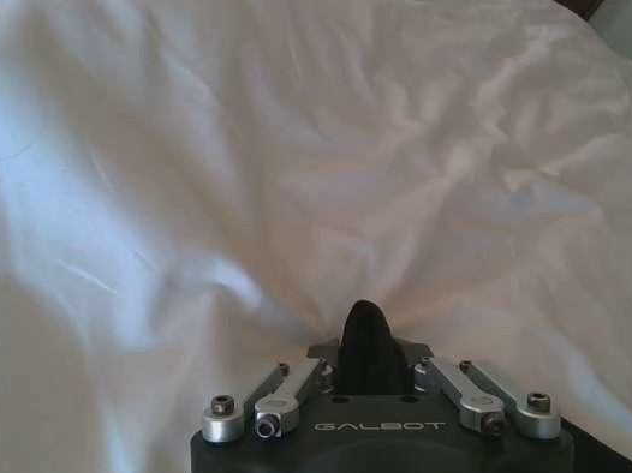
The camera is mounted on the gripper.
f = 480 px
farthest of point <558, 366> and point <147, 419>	point <558, 366>
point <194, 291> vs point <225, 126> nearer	point <194, 291>
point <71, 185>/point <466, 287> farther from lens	point <466, 287>
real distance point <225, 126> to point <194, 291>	10.8cm
